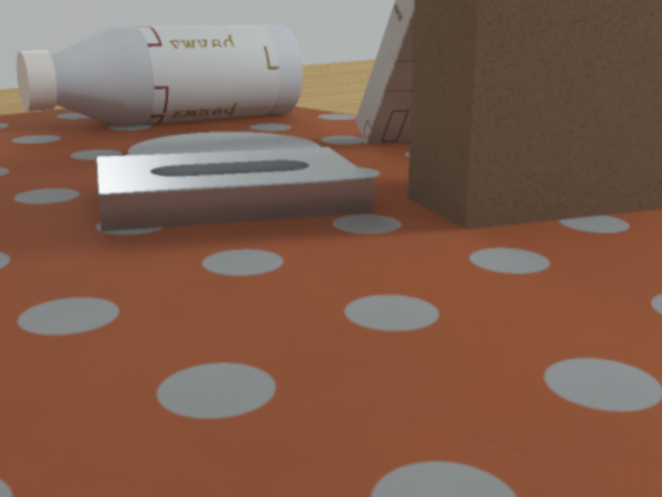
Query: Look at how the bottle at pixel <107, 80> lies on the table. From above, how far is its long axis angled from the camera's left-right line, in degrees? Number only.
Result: 30
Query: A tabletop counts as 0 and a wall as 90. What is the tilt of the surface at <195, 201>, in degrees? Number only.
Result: 90
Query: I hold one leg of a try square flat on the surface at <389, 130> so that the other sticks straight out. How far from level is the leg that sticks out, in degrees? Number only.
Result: 37
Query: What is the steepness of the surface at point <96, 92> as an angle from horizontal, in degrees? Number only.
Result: 76
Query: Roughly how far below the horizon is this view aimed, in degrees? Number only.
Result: 18
